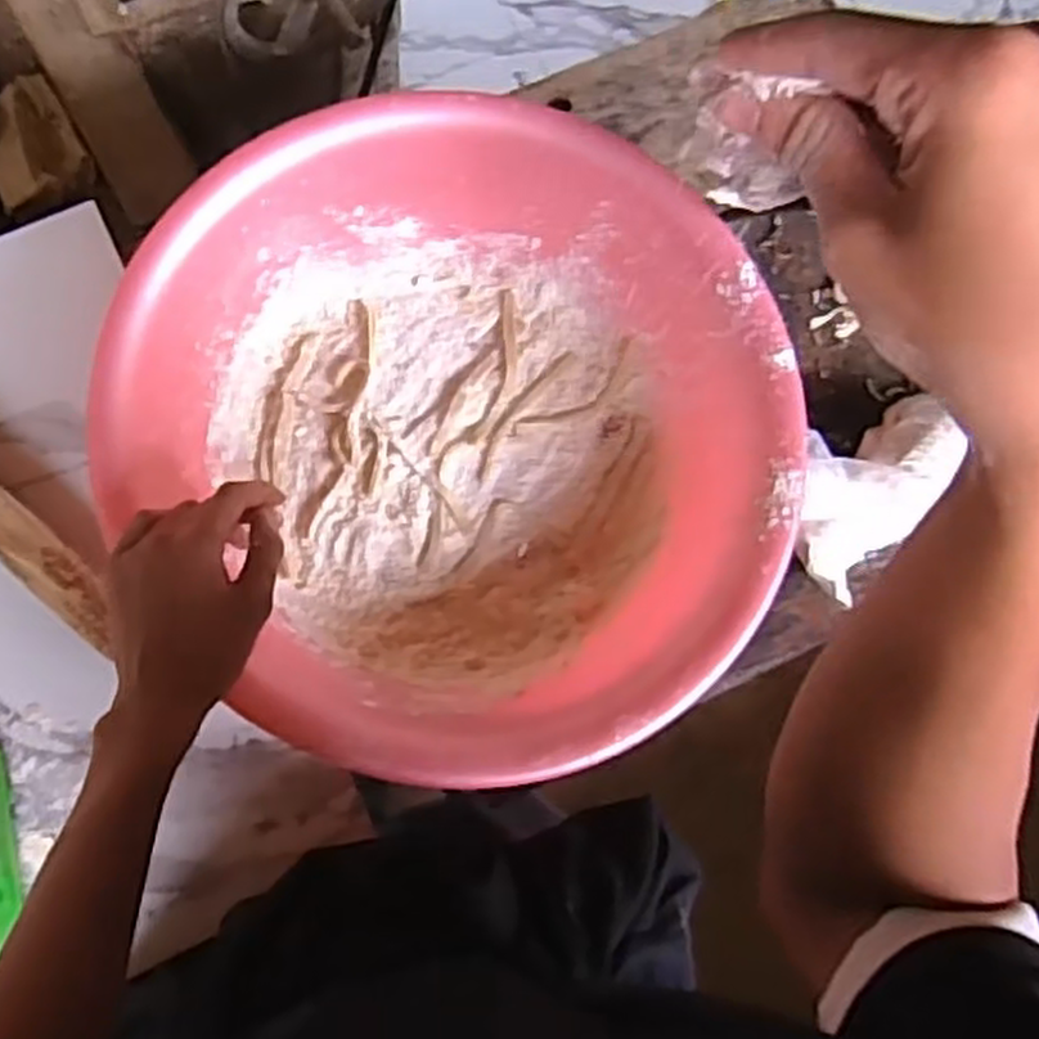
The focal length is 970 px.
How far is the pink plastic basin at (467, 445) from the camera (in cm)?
62.3
